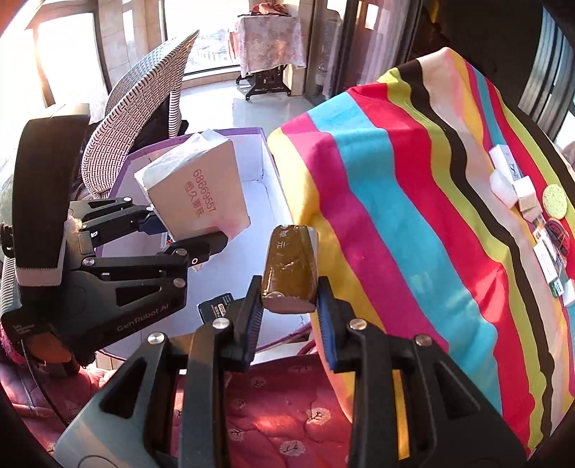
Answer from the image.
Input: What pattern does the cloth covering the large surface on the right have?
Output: It has wide, brightly coloured stripes.
Input: In this picture, how far from the camera is the striped cloth at pixel x=413, y=202? Answer in a sentence.
Output: Looking through the camera, the striped cloth at pixel x=413, y=202 is about 0.210 meters away.
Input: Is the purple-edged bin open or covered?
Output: Open at the top
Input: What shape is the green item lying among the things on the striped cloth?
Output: It is round.
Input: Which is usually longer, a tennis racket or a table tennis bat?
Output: A tennis racket is usually longer than a table tennis bat.
Input: What's the depth to the small gold-brown packet at pixel x=291, y=266? Answer in a sentence.
Output: The range from the camera to the small gold-brown packet at pixel x=291, y=266 is 0.109 meters.
